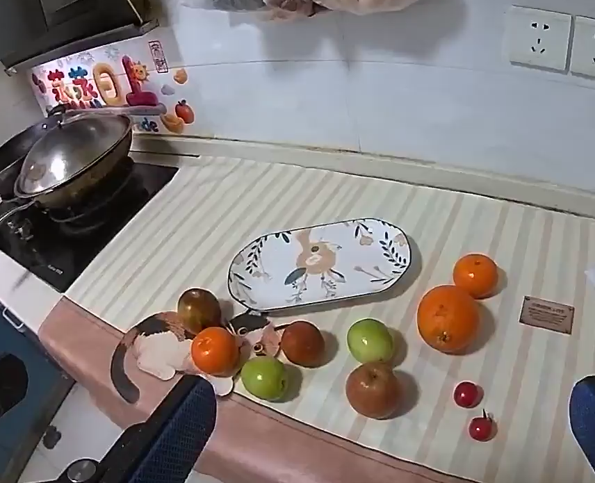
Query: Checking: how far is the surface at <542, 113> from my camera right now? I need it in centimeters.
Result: 55.5
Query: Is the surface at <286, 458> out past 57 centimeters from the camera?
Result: No
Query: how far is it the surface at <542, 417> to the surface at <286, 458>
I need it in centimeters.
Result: 30.1
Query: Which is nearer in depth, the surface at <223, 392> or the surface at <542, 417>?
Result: surface at <542, 417>
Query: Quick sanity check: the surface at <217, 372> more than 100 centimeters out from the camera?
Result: No
